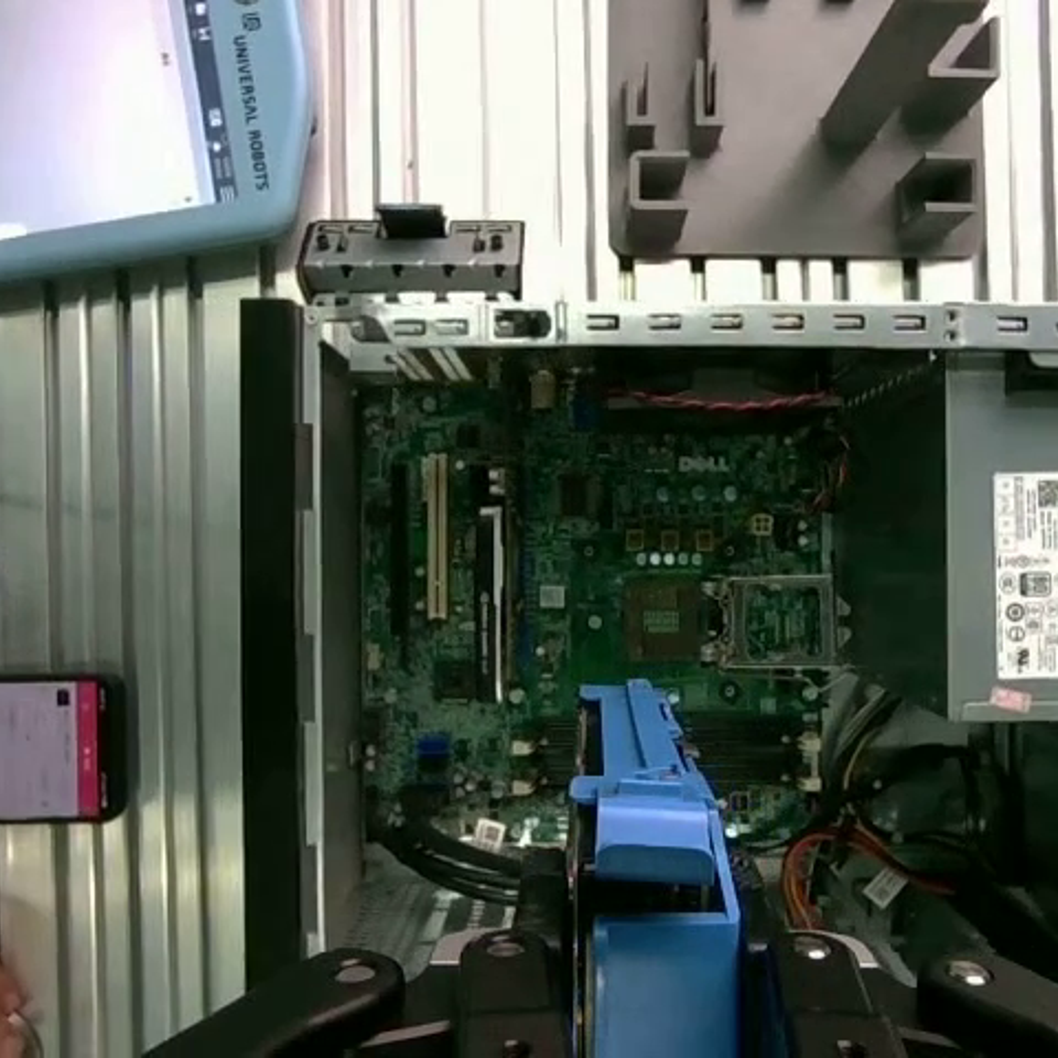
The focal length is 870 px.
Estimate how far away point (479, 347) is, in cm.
30.9
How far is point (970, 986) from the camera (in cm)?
10.3
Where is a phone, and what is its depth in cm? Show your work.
Position in the image: (1, 748)
Edge pixels: (6, 677), (6, 821)
Size in pixels = 821 - 677 = 144 px
Real size ~ 7.7 cm
Depth = focal length * real size / size in pixels = 870 * 7.7 / 144 = 46.5 cm
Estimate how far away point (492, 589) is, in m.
0.39
